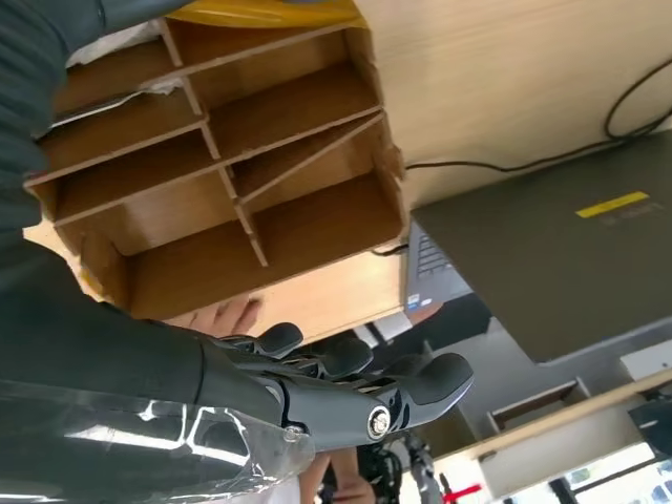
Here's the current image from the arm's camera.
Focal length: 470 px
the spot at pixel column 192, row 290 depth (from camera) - 13.1in.
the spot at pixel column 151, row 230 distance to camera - 13.8in.
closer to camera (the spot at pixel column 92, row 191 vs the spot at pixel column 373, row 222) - The spot at pixel column 92, row 191.
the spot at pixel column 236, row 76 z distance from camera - 12.0in.
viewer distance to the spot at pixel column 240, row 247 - 13.8in.
